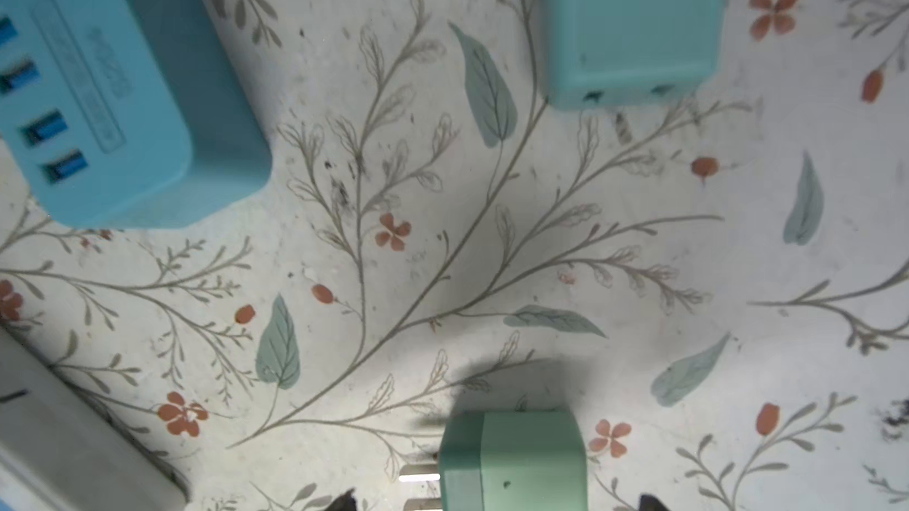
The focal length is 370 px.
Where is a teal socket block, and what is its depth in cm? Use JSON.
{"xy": [632, 48], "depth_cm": 8.9}
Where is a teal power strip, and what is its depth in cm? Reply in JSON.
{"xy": [116, 101], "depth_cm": 9.4}
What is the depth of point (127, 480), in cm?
13.8
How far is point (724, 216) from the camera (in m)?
0.118
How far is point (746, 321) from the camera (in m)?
0.124
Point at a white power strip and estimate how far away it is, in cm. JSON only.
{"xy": [83, 507], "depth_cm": 12.5}
